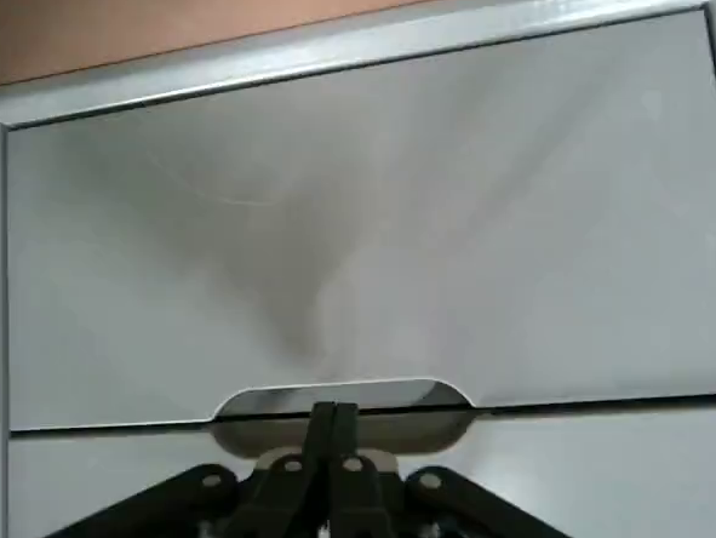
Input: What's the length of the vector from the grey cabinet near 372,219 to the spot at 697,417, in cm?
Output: 14.0
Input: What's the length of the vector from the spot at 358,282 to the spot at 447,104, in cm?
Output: 8.2
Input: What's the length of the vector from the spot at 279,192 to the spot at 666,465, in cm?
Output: 18.2
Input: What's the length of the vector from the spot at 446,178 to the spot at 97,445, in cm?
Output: 19.1
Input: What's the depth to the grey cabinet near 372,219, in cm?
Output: 19.4
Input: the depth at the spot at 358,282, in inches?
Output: 7.6
